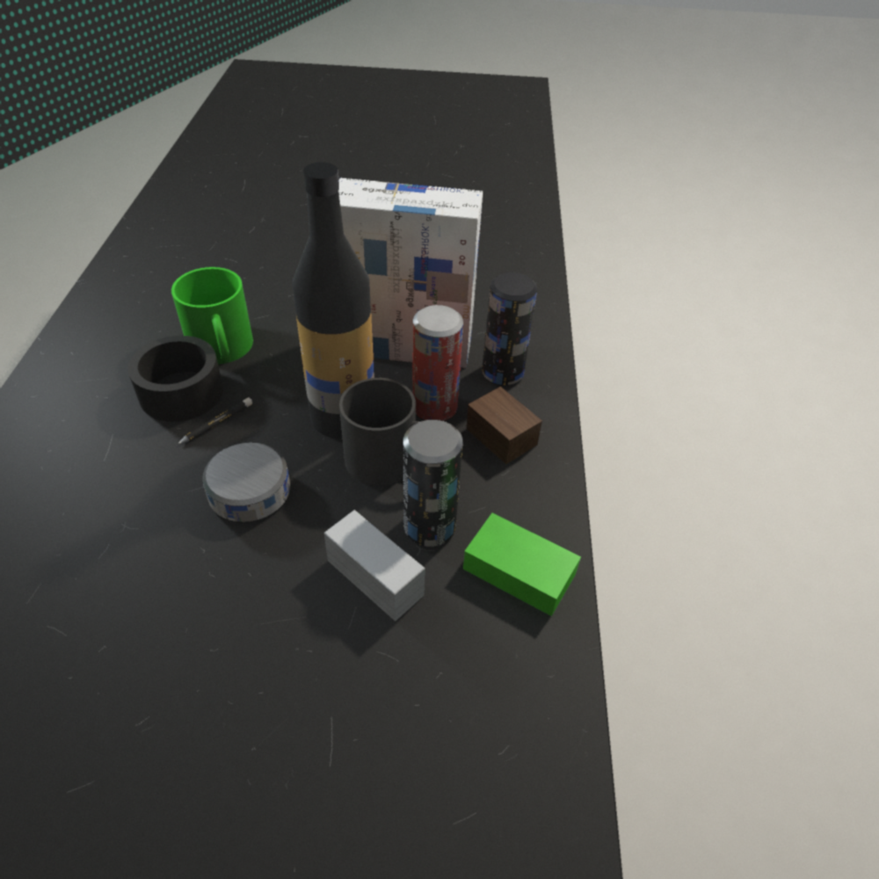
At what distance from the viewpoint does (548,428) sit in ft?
2.78

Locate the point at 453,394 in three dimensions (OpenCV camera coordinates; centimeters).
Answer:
(1.5, -5.1, 82.3)

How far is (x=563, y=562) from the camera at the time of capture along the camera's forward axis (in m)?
0.68

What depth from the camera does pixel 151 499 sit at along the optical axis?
0.76 meters

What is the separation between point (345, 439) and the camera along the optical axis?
0.75 m

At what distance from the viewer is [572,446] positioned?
82.9 cm

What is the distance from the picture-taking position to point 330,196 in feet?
2.09

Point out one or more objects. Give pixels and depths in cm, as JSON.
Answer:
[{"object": "pen", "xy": [216, 420], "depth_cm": 82.9}, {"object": "can", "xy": [436, 361], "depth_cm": 77.6}]

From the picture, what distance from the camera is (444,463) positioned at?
636mm

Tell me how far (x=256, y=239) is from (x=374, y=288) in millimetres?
352

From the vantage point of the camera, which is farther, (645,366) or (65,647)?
(645,366)

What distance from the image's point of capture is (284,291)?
1.02m

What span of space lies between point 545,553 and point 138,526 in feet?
1.34

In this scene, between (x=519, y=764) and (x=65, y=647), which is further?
(x=65, y=647)

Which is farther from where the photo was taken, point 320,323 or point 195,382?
point 195,382

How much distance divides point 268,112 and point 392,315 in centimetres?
77.9

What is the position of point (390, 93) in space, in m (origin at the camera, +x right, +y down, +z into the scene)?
(-0.100, -0.712, 1.496)

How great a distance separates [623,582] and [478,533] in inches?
39.81
